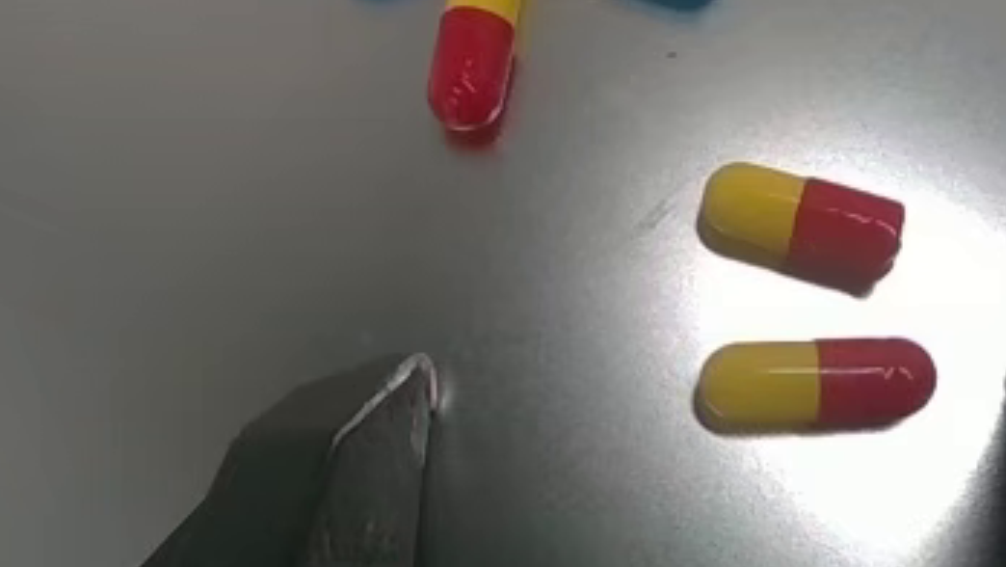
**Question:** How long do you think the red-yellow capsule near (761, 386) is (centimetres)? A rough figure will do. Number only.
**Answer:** 2

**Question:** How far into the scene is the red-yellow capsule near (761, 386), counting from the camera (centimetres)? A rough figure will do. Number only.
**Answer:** 10

